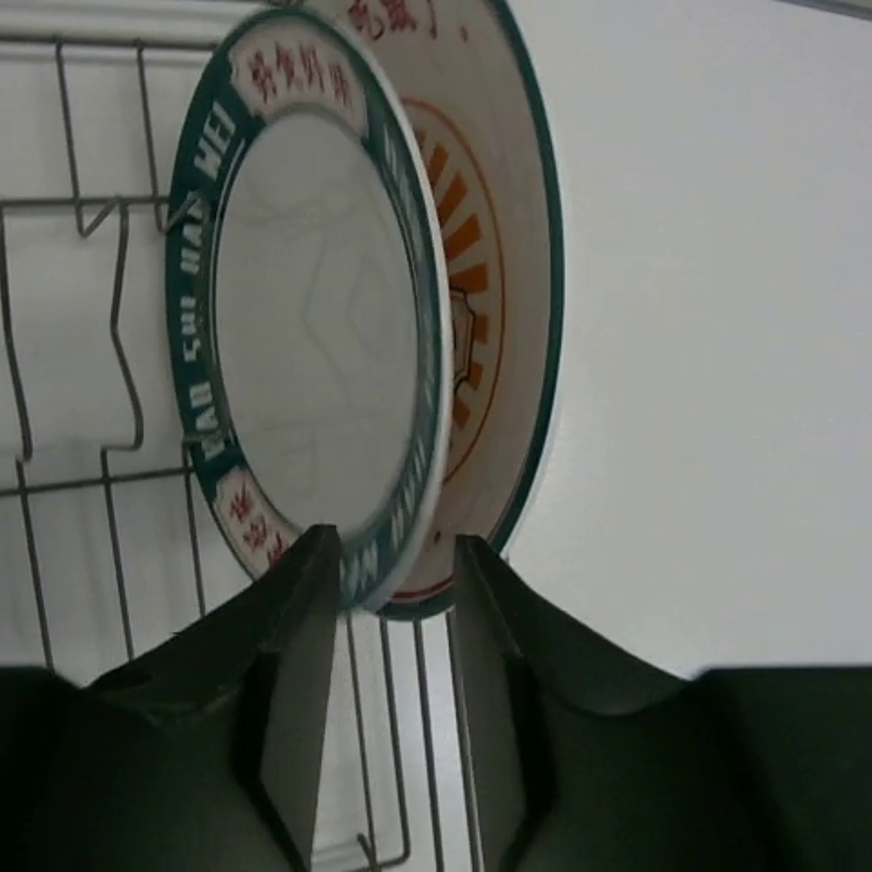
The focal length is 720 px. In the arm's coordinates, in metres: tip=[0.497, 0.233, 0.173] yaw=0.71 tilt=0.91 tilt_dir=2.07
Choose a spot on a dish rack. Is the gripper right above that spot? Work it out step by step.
Dish rack: pixel (20, 540)
Where the gripper would land: (369, 539)
Gap right in the image ≈ -0.110 m
Gap up in the image ≈ -0.014 m
Image right, in the arm's axes = (cos(yaw), sin(yaw)) = (cos(0.71), sin(0.71)) = (0.758, 0.652)
Image up, in the arm's axes = (-sin(yaw), cos(yaw)) = (-0.652, 0.758)
Move = gap right × image right + gap up × image up = -0.110 × (0.758, 0.652) + (-0.014) × (-0.652, 0.758) = (-0.074, -0.082) m
New position = tip + move = (0.497, 0.233) + (-0.074, -0.082) = (0.423, 0.151) m
Distance to move = √((-0.074)² + (-0.082)²) = 0.110 m
Lined up (within 0.02 m)? 0.110 ≥ 0.02, so no
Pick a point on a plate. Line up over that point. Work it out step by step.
Plate: pixel (453, 55)
Where the gripper would land: (369, 539)
Gap right in the image ≈ 0.017 m
Gap up in the image ≈ 0.112 m
Image right, in the arm's axes = (cos(yaw), sin(yaw)) = (cos(0.71), sin(0.71)) = (0.758, 0.652)
Image up, in the arm's axes = (-sin(yaw), cos(yaw)) = (-0.652, 0.758)
Move = gap right × image right + gap up × image up = 0.017 × (0.758, 0.652) + 0.112 × (-0.652, 0.758) = (-0.060, 0.096) m
New position = tip + move = (0.497, 0.233) + (-0.060, 0.096) = (0.437, 0.329) m
Distance to move = √((-0.060)² + 0.096²) = 0.113 m
Lined up before the move (within 0.02 m)? 0.113 ≥ 0.02, so no
